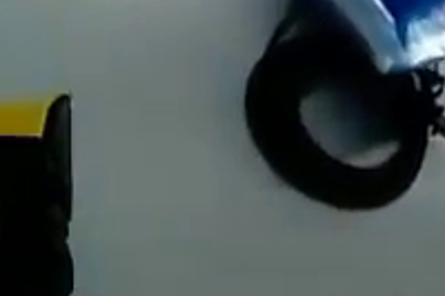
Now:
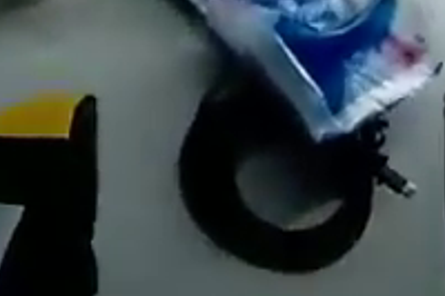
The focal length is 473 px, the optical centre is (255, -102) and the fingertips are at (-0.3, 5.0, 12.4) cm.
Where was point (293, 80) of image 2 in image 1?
[367, 10]
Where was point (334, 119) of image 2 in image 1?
[402, 51]
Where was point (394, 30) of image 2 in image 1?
out of view
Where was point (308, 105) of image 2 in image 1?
[378, 35]
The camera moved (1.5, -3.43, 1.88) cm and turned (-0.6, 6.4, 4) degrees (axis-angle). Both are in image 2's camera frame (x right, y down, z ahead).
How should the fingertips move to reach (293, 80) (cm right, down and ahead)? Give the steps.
In image 1: (367, 10)
Lens distortion: too large to triangulate
Estimated depth ≈ 20.4 cm
Right of the camera ≈ 1.7 cm
Down from the camera ≈ 8.3 cm
From the fingertips = (right, down, depth) - fingertips = (1.7, 8.3, 20.4) - (-0.3, 5.0, 12.4) = (2.0, 3.3, 8.0) cm
Between the fingers? no
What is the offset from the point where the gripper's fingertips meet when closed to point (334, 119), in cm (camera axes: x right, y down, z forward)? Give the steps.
In image 1: (402, 51)
Lens distortion: too large to triangulate
Estimated depth ≈ 20.2 cm
Right of the camera ≈ 3.7 cm
Down from the camera ≈ 10.3 cm
From the fingertips = (right, down, depth) - fingertips = (3.7, 10.3, 20.2) - (-0.3, 5.0, 12.4) = (4.0, 5.3, 7.8) cm
Between the fingers? no
